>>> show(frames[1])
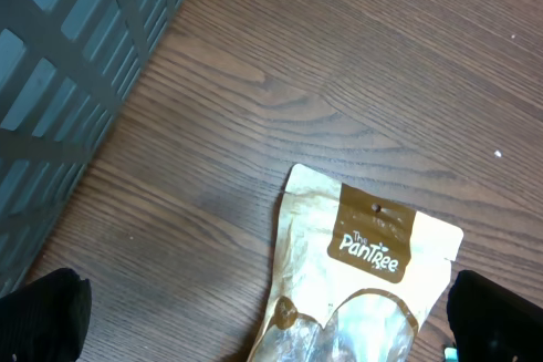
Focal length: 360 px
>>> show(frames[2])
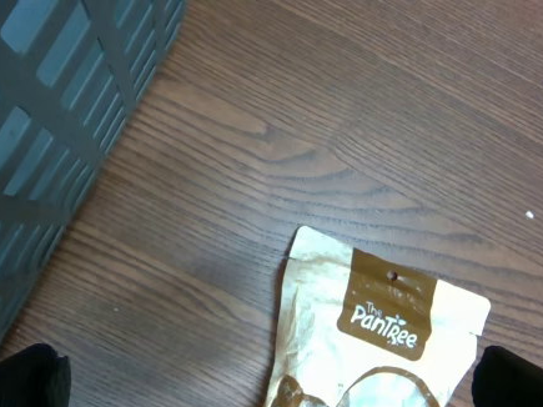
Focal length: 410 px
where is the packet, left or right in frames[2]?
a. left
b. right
b.
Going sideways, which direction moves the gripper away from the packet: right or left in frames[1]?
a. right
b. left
b.
